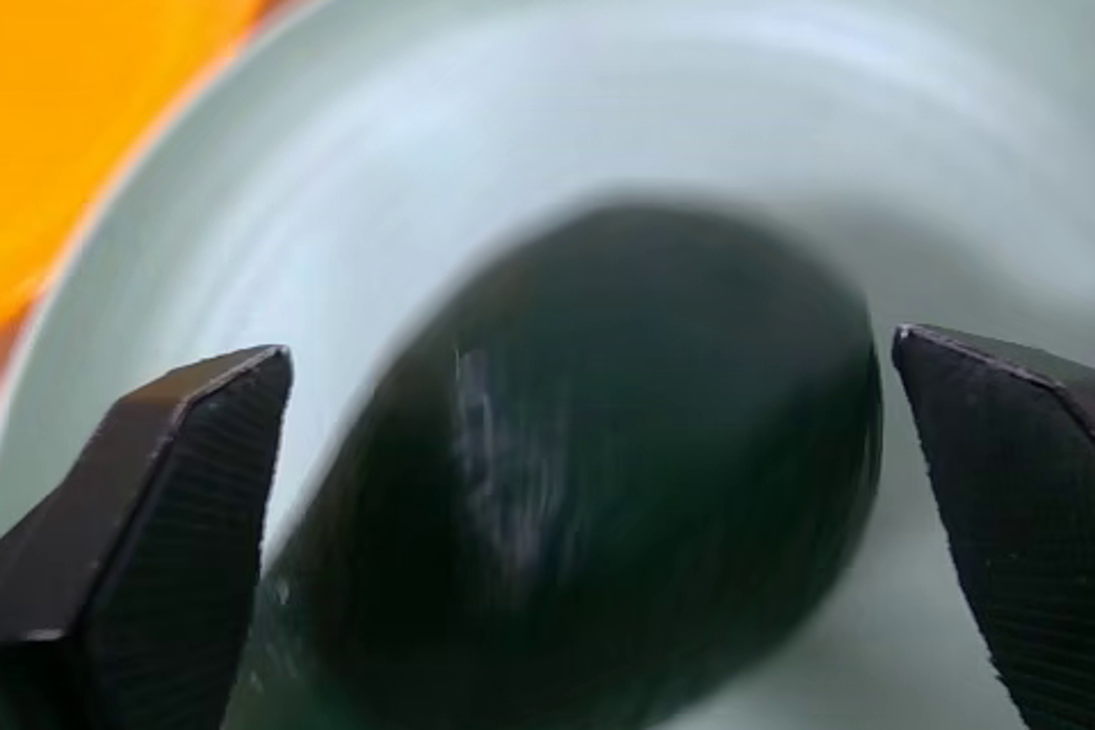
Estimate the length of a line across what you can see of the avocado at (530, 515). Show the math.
Actual size ≈ 4.8 cm
Edge pixels: (373, 394), (734, 672)
Size in the image = sqrt((734 - 373)^2 + (672 - 394)^2) = 456 px
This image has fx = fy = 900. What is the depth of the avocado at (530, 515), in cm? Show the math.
Depth = focal length * actual size / size in the image = 900 * 4.8 / 456 = 9.5 cm
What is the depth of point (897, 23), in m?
0.153
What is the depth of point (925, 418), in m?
0.095
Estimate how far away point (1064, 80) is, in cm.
13.9
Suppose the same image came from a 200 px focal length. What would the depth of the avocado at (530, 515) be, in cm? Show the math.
Depth = focal length * actual size / size in the image = 200 * 4.8 / 456 = 2.1 cm
